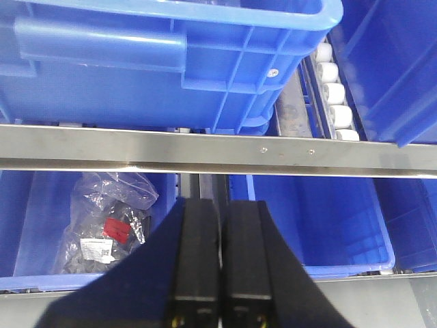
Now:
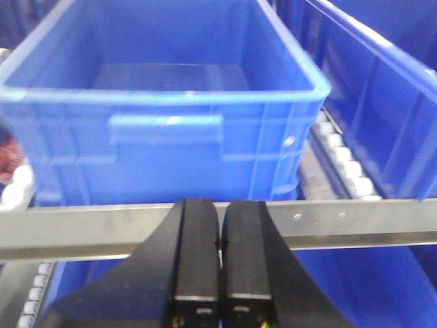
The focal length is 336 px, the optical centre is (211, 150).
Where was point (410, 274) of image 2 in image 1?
[357, 180]
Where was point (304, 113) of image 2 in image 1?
[299, 42]
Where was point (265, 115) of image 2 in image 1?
[248, 40]
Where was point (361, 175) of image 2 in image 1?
[344, 102]
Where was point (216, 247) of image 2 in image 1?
on the gripper
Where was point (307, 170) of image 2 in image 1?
[286, 96]
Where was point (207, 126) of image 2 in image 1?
[164, 50]
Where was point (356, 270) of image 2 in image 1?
hidden
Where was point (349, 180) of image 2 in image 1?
[329, 106]
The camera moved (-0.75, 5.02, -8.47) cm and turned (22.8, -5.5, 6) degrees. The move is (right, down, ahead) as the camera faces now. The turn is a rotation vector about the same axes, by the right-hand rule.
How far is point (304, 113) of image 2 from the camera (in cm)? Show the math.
In image 1: (299, 42)
Lens distortion: small
With the camera's turn undone = (299, 42) rotated by (-22.8, 5.5, -6) degrees = (325, 168)
Disparity in y = 168 - 113 = 55 px
Pixels from centre = 168 - 150 = 18 px
Depth = (focal length · move down - pixels from centre · move ahead) / disparity = (336 · 5.02 - 18 · (-8.47)) / 55 = (1686.72 - (-152.46)) / 55 = 1839.18 / 55 = 33.4 cm
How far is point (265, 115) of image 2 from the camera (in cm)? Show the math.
In image 1: (248, 40)
Lens distortion: small
With the camera's turn undone = (248, 40) rotated by (-22.8, 5.5, -6) degrees = (274, 172)
Disparity in y = 172 - 115 = 57 px
Pixels from centre = 172 - 150 = 22 px
Depth = (focal length · move down - pixels from centre · move ahead) / disparity = (336 · 5.02 - 22 · (-8.47)) / 57 = (1686.72 - (-186.34)) / 57 = 1873.06 / 57 = 32.9 cm
